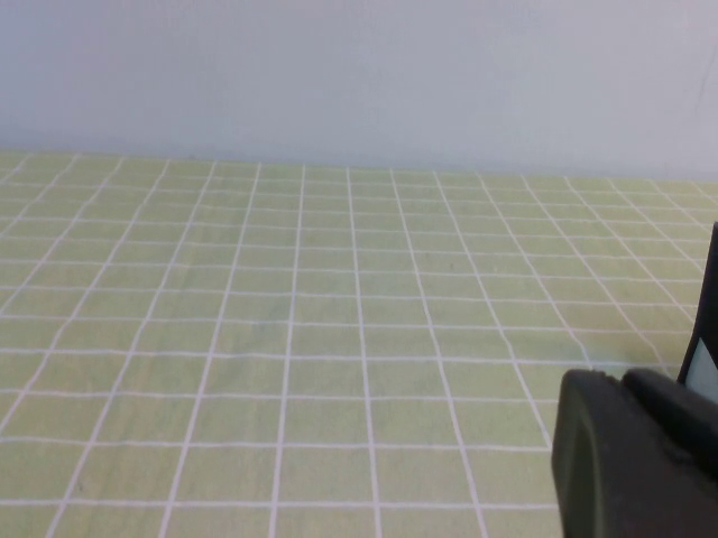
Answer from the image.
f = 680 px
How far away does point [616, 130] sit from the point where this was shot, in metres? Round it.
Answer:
Its depth is about 0.77 metres.
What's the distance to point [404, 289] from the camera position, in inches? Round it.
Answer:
Depth: 21 inches.
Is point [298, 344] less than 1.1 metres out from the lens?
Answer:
yes
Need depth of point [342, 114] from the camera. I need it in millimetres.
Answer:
753 millimetres, roughly.
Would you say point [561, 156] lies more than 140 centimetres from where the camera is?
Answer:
no
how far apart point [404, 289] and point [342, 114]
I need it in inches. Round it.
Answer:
About 11 inches.
